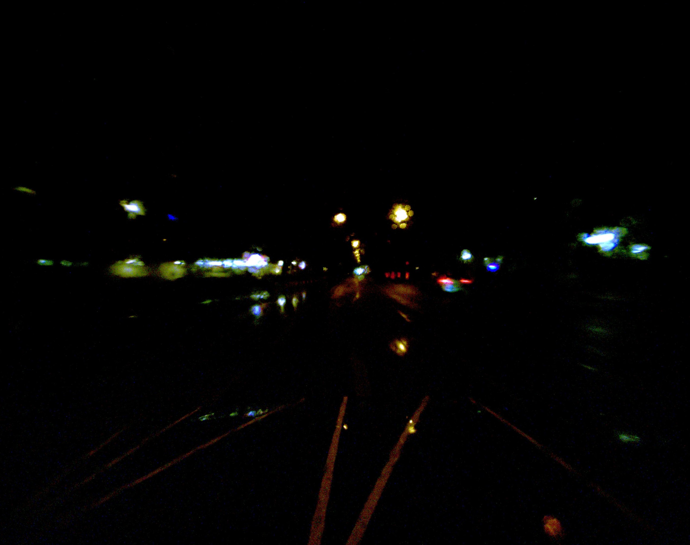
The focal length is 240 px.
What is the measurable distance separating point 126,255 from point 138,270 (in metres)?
1.93

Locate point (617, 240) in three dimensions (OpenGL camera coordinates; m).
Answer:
(36.75, 4.75, -32.81)

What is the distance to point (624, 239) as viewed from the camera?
3257 centimetres

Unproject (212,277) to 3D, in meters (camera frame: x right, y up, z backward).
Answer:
(-19.33, -0.28, -35.06)

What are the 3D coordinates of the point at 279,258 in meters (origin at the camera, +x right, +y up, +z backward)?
(-10.18, 2.58, -36.67)

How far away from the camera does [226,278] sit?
2993 centimetres

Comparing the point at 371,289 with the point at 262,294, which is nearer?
the point at 262,294

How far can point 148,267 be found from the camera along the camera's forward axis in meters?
29.2

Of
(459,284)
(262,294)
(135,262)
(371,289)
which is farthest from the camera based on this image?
(135,262)

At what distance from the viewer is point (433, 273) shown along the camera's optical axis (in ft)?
159

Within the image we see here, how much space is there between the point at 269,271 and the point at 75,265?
2014cm

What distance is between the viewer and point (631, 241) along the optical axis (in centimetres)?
3239

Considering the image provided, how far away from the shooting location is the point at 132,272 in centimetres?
2754

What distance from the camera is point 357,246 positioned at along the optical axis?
6337 cm

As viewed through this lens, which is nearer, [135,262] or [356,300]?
[356,300]

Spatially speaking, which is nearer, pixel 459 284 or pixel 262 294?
pixel 459 284

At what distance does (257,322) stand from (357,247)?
56630 mm

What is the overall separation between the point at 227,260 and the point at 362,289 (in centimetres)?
2034

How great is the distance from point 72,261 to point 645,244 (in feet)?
217

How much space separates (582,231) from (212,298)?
46.8 meters

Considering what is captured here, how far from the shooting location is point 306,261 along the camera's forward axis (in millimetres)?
39486

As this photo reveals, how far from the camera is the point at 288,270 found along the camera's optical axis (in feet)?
109

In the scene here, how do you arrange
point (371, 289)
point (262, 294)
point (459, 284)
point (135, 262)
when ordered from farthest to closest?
point (135, 262)
point (371, 289)
point (262, 294)
point (459, 284)
